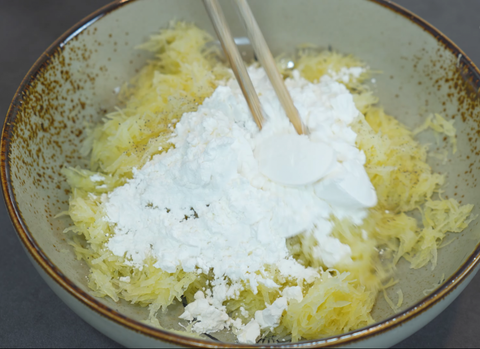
For the shredded potato, is its width over 3 inches? True or false?
Answer:
True
Before I do anything, I need to know how wide the white powder pile is.
Answer:
About 4.2 inches
Could you work out the distance between the shredded potato seen at (365, 241) and the white powder pile seen at (241, 200)?
Answer:
About 2.2 inches
